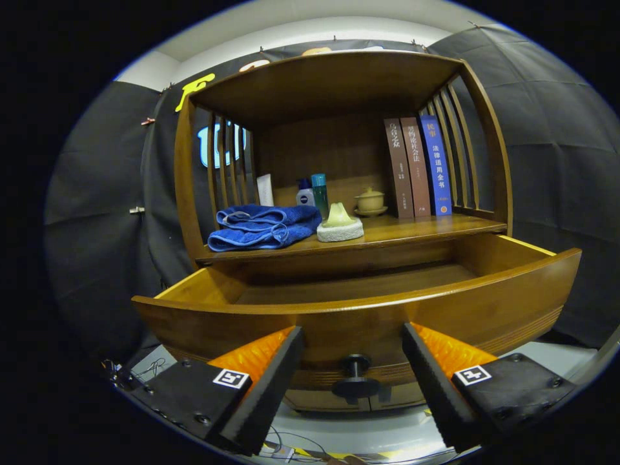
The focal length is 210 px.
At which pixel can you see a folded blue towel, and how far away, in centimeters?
[263,228], 35.2 centimeters

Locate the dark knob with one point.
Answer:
(354, 375)

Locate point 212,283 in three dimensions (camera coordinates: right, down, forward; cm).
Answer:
(-17.7, 9.8, 33.7)

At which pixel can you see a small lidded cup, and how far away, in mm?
(371, 201), 495 mm

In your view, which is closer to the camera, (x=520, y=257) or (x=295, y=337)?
(x=295, y=337)

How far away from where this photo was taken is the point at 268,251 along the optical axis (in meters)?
0.320

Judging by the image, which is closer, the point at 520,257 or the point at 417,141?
the point at 520,257

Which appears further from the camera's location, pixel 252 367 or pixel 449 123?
pixel 449 123

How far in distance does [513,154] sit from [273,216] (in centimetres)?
95.0

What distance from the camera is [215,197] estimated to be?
16.39 inches

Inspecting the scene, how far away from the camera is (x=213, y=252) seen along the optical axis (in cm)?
36.5

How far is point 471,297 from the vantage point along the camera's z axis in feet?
0.371

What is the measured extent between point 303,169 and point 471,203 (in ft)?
1.551

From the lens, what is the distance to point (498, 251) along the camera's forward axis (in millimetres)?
226

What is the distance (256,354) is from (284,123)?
0.681 metres

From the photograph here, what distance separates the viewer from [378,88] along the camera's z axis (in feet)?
1.206

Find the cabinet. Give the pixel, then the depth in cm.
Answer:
(347, 84), 35.3 cm

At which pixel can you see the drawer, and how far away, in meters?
(356, 304), 0.133 meters

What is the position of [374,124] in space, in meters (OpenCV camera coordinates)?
(0.177, -0.381, 0.542)

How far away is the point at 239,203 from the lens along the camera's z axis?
51.5 cm

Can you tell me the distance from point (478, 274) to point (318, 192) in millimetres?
433

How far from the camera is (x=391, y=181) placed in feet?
1.532
